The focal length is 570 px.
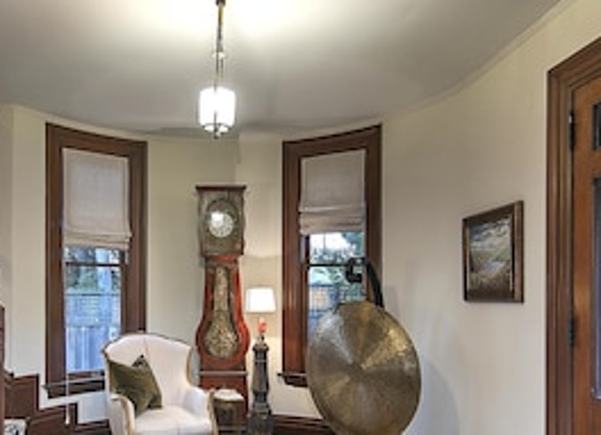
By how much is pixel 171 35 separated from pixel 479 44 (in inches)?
63.6

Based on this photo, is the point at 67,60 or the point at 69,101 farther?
the point at 69,101

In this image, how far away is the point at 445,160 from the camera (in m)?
4.20

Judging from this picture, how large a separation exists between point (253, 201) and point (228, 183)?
0.27 metres

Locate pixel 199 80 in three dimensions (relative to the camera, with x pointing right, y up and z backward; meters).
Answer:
(-0.69, 0.84, -3.73)

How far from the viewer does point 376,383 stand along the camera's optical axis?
3.56 metres

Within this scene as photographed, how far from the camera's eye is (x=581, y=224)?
2896 millimetres

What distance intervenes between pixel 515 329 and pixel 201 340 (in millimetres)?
2303

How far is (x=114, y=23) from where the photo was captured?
9.43 feet

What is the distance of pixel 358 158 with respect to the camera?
16.2 ft

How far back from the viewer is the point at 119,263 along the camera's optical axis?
4585 mm

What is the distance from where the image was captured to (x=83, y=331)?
14.0 feet

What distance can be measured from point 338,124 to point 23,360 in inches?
121

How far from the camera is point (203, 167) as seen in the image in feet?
16.4

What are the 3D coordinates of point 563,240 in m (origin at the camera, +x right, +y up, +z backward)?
(1.10, -0.14, -2.96)

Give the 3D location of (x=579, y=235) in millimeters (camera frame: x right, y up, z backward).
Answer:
(1133, -120, -2899)

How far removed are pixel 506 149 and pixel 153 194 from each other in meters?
2.63

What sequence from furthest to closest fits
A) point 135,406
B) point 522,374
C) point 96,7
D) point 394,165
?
point 394,165, point 135,406, point 522,374, point 96,7

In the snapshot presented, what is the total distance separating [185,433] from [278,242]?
1.94 meters

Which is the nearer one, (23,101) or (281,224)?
(23,101)

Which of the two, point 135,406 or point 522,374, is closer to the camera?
point 522,374

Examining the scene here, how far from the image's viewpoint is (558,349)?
2.90 m

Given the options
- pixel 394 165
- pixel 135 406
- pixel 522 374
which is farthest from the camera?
pixel 394 165
